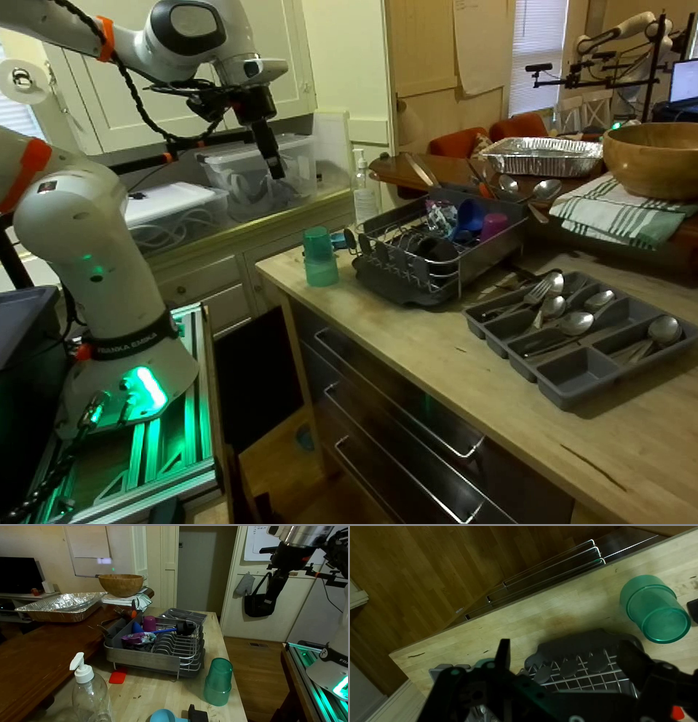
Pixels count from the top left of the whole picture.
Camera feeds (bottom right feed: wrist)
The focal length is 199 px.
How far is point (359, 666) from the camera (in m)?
2.49
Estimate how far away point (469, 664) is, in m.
0.65
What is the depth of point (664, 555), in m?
0.38
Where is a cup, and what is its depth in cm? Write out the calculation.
Location: (652, 608)
Endpoints: (636, 624), (674, 593)
Size in pixels = √((674 − 636)² + (624 − 593)²) = 49 px
Actual size ≈ 8.6 cm
Depth = focal length × actual size ÷ size in pixels = 199 × 8.6 ÷ 49 = 34.9 cm
